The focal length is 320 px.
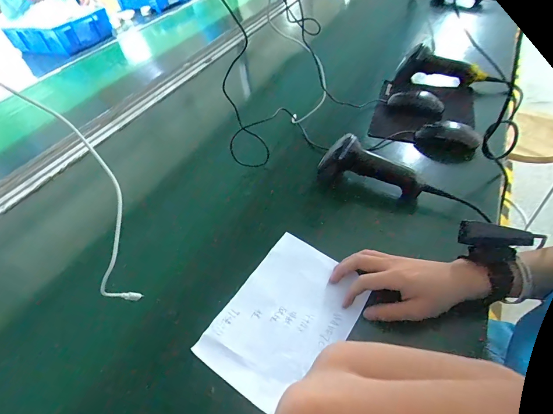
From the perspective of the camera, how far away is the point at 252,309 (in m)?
0.425

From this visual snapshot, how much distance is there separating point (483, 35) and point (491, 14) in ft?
0.311

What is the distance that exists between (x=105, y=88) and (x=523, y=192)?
1882 mm

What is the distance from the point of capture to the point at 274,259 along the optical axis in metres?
0.472

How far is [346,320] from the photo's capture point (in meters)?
0.405

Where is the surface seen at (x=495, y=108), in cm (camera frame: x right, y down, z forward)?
(48.5, -21.9, 71.9)

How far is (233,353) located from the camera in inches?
15.27

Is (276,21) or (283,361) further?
(276,21)

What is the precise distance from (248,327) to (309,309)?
0.082m

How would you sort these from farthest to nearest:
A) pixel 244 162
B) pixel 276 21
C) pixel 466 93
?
pixel 276 21 > pixel 466 93 > pixel 244 162

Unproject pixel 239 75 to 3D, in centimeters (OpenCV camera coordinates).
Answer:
(-20.4, -72.3, 178.6)

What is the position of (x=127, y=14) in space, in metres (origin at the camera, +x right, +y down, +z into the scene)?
(-0.638, -0.828, 1.391)

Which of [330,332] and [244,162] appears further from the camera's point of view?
[244,162]

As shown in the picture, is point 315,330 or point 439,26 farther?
point 439,26

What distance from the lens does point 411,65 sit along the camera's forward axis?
768mm

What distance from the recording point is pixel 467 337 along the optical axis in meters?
0.390

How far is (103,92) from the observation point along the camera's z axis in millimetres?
1546

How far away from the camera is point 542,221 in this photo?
1146 millimetres

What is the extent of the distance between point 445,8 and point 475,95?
0.666 m

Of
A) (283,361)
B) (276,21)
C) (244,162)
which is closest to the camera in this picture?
(283,361)

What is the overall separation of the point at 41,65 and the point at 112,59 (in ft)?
0.861

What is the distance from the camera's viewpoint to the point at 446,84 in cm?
80.4

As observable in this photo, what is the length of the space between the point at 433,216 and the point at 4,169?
1.493 metres
